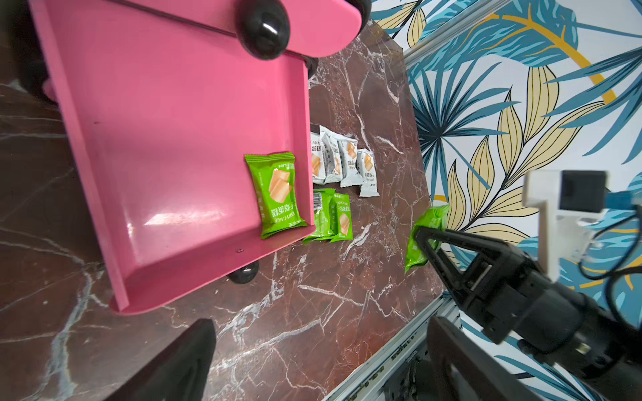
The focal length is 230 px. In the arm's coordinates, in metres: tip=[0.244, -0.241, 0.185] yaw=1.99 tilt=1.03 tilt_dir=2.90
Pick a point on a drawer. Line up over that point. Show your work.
Drawer: pixel (156, 138)
Where the gripper would land: (189, 294)
Gap right in the image ≈ -0.054 m
Gap up in the image ≈ 0.106 m
Image right, in the arm's axes = (cos(yaw), sin(yaw)) = (cos(1.99), sin(1.99)) = (-0.407, 0.913)
Image up, in the arm's axes = (-sin(yaw), cos(yaw)) = (-0.913, -0.407)
Move = gap right * image right + gap up * image up = -0.054 * (-0.407, 0.913) + 0.106 * (-0.913, -0.407) = (-0.075, -0.092) m
New position = tip + move = (0.244, -0.241) + (-0.075, -0.092) = (0.169, -0.333) m
Distance to move = sqrt((-0.075)^2 + (-0.092)^2) = 0.119 m
Lined up to begin with (within 0.02 m)? 0.119 >= 0.02, so no
